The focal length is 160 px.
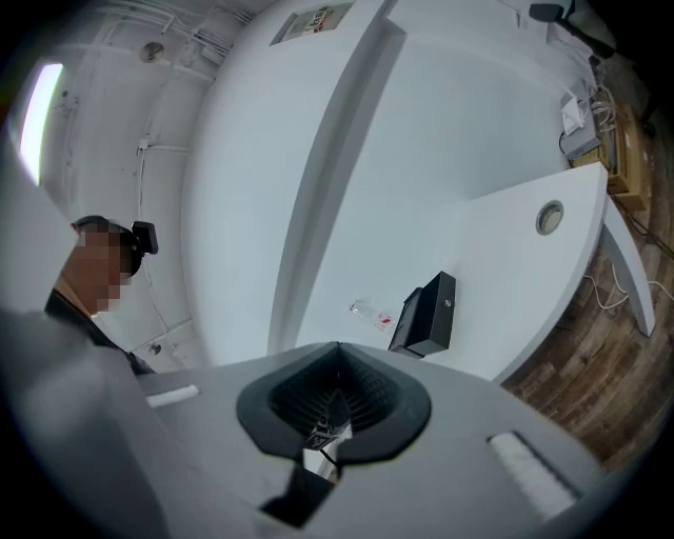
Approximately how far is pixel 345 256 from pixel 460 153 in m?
0.740

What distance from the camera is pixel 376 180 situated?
685mm

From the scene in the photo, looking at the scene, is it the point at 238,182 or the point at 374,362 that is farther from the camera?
the point at 238,182

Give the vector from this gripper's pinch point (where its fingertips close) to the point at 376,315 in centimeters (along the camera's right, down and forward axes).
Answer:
(20.2, 20.8, 70.3)

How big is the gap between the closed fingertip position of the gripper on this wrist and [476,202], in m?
0.681

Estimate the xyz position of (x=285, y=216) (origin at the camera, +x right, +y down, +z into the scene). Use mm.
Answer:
(-261, -242, 734)

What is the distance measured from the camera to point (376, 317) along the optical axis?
0.795m

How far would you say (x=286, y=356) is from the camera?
0.081 meters

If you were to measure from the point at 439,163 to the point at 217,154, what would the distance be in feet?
4.791

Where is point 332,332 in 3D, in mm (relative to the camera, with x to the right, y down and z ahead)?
(-48, 435, 1000)

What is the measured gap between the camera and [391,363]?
7.4cm

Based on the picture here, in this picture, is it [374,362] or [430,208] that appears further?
[430,208]

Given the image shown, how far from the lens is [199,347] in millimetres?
2384

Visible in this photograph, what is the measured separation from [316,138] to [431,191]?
1.832 feet

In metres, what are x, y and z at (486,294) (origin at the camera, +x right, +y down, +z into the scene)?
(0.312, 0.060, 0.267)

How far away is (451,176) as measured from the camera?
1.815 ft

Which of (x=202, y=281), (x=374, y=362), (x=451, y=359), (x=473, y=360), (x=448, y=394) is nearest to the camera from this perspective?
(x=448, y=394)

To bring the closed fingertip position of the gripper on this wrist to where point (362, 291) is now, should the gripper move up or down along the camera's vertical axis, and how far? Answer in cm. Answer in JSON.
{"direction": "down", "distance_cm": 8.2}

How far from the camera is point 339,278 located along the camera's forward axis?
88.2 cm

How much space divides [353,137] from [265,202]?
0.562 meters

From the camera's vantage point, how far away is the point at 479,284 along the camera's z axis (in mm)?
304

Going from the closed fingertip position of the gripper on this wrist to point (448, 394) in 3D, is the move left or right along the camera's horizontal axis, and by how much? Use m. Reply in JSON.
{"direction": "right", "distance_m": 0.050}

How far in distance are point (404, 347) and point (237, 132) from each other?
4.817ft

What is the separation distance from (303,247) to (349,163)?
0.515 metres

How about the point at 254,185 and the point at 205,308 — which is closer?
the point at 254,185

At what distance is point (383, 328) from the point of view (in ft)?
2.485

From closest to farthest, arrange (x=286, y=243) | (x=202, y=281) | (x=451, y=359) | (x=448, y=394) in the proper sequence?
1. (x=448, y=394)
2. (x=451, y=359)
3. (x=286, y=243)
4. (x=202, y=281)
